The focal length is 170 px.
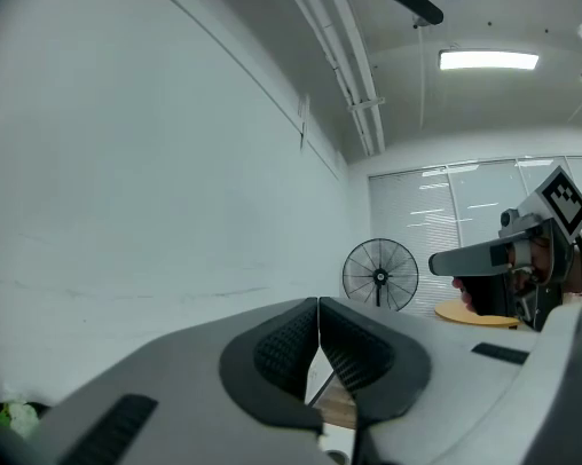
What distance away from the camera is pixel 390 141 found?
210.8 centimetres

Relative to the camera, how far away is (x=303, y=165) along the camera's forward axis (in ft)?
4.000

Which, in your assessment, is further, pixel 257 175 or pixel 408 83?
pixel 408 83

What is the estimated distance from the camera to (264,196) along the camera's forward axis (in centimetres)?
86.0

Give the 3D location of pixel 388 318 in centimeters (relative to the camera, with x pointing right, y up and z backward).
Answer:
(4.7, -4.4, -7.3)

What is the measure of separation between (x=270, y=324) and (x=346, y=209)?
2.187 metres

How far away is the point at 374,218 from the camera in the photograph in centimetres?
212.0

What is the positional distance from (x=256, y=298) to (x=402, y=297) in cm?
149.1

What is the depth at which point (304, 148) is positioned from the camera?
49.52 inches

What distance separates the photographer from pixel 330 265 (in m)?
1.552

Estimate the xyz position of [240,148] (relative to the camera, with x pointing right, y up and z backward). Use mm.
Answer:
(-239, 376, -728)

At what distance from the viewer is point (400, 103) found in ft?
6.513

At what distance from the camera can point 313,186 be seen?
53.30 inches

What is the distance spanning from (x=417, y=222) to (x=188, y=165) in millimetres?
2311

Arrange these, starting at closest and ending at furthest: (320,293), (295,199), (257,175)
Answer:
1. (257,175)
2. (295,199)
3. (320,293)

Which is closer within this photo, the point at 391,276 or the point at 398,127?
the point at 391,276

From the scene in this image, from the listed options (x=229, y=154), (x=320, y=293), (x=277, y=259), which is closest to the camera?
(x=229, y=154)

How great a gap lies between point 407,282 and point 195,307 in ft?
5.797

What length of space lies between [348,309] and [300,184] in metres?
1.158

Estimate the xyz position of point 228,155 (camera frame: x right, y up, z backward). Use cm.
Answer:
(-26.9, 31.9, -67.7)

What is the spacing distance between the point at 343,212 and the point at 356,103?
123.3cm

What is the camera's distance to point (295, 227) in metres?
1.089

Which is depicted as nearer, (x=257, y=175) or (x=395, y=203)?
(x=257, y=175)
